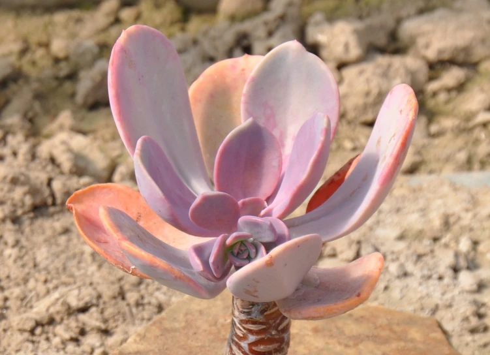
**Question:** Does the width of the orange-tinged leaf at (130, 207) exceed 1.4 inches? Answer in JSON.
**Answer:** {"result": false}

**Question:** Does the width of the pink succulent leaf at (155, 100) exceed 1.7 inches? Answer in JSON.
**Answer:** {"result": false}

**Question:** Does the width of the brown stem at (258, 329) exceed 1.3 inches? Answer in JSON.
**Answer:** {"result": false}

**Question:** How far does the central rosette at (238, 246) extend at its longest in inches? Answer in JSON.
**Answer:** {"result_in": 1}

**Question:** distance from camera to the central rosette at (238, 246) in inches? Answer in JSON.
**Answer:** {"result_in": 9}

**Question:** Range to the brown stem at (258, 329) in inches? Answer in JSON.
**Answer:** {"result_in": 10}

**Question:** How long would a straight line from the central rosette at (238, 246) to the pink succulent leaf at (155, 100) be in inches? Answer in JSON.
**Answer:** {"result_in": 2}

